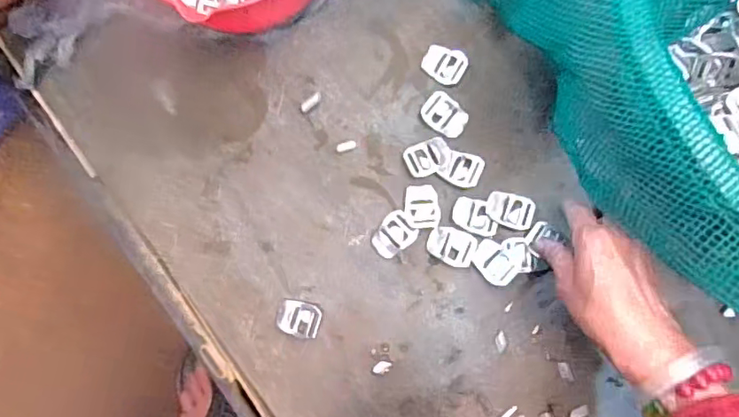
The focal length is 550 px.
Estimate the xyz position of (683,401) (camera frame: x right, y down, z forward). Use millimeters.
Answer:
(177, 109, 313)

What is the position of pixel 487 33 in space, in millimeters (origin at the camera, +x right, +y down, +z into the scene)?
(104, -154, 489)

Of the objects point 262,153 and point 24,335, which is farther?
point 24,335

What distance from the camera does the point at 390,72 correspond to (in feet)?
1.635

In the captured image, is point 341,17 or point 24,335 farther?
point 24,335

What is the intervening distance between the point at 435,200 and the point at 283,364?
7.48 inches

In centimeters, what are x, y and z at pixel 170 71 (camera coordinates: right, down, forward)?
(-18.8, -12.9, 52.4)

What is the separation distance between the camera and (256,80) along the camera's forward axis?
0.510 meters

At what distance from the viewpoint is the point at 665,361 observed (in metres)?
0.331

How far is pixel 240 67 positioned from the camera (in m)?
0.513

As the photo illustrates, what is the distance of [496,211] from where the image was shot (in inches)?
18.39

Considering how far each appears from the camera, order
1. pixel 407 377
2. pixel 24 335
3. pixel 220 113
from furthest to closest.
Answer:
pixel 24 335, pixel 220 113, pixel 407 377

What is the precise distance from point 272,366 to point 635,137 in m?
0.353

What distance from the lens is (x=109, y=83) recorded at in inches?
20.86

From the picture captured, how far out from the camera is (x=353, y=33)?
0.503 m

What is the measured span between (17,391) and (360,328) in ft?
1.545

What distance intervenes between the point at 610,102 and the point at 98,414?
0.645 meters

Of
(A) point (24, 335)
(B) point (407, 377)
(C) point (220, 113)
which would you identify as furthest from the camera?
(A) point (24, 335)

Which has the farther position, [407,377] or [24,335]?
[24,335]

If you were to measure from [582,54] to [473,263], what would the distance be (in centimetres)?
19.6

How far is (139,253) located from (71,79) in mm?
183

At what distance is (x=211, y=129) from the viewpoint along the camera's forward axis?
51.1 cm

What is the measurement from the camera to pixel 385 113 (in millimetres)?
495
